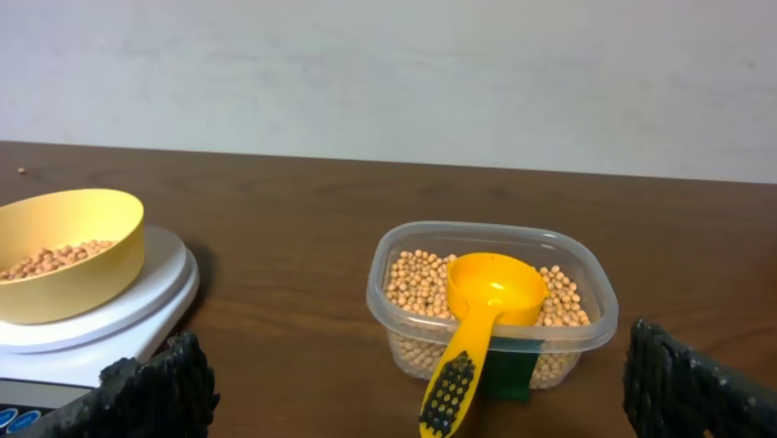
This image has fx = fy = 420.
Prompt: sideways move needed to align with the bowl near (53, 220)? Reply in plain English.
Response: For the fingers to line up with the bowl near (53, 220), the hand should shift 11.1in to the left.

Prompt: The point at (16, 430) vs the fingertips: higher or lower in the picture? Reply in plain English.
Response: In the picture, the point at (16, 430) appears lower than the fingertips.

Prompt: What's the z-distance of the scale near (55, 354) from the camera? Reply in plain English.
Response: The camera sees the scale near (55, 354) at a depth of 10.6in.

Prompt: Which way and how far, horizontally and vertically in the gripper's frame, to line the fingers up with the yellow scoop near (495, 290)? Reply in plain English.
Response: The in-plane displacement from the gripper axis to the yellow scoop near (495, 290) amounts to 2.4in to the right and 3.6in down.

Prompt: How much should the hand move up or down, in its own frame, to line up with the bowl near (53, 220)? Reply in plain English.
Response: The TCP, moving up or down in the gripper frame to center on the bowl near (53, 220), needs to go 2.4in down.

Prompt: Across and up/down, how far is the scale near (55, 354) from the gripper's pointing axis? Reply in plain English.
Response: In the tool frame, pointing the fingers straight at the scale near (55, 354) calls for a shift of 9.1in to the left and 4.7in down.

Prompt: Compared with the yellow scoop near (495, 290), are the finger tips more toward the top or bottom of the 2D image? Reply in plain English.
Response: The finger tips are closer to the bottom edge than the yellow scoop near (495, 290).

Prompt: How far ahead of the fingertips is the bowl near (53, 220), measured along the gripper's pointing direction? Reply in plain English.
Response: In the pointing direction, the distance still to close between the jaws and the bowl near (53, 220) is 8.9in.

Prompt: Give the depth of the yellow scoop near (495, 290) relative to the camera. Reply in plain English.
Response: The depth at the yellow scoop near (495, 290) is 11.4in.

